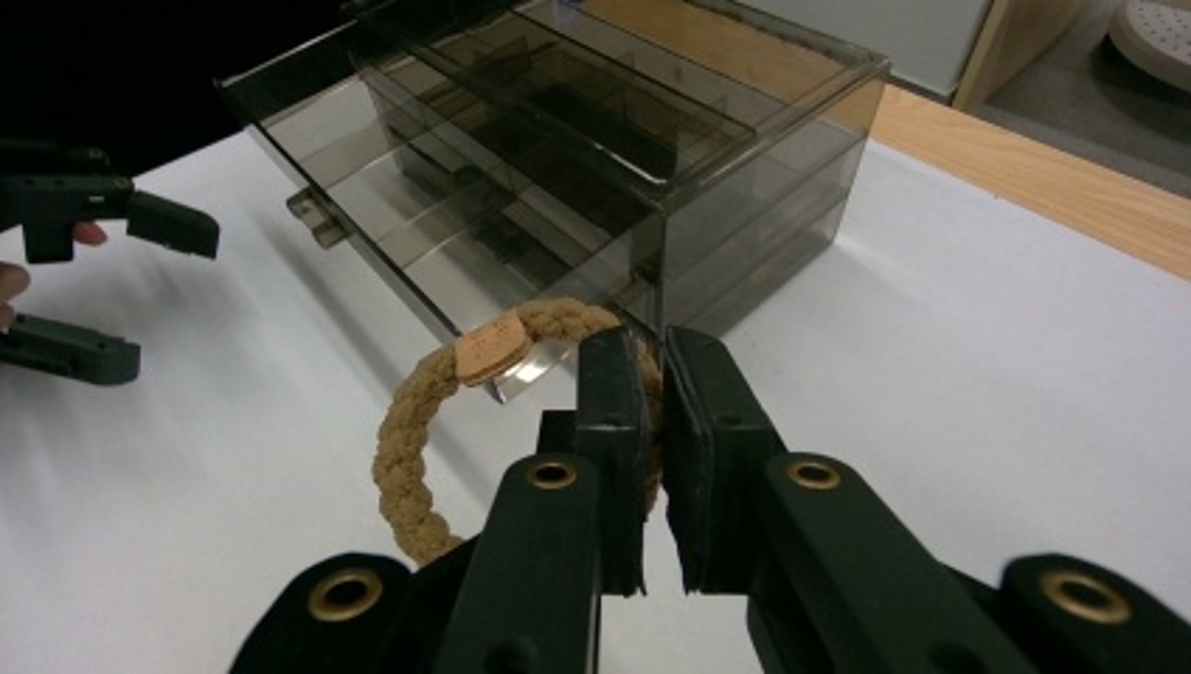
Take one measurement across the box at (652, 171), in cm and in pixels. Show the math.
Real size ~ 24.7 cm
Edge pixels: (287, 171), (855, 171)
Size in the image = 855 - 287 = 568 px
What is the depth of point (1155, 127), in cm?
131.4
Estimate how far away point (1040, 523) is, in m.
0.23
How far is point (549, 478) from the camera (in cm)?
7.1
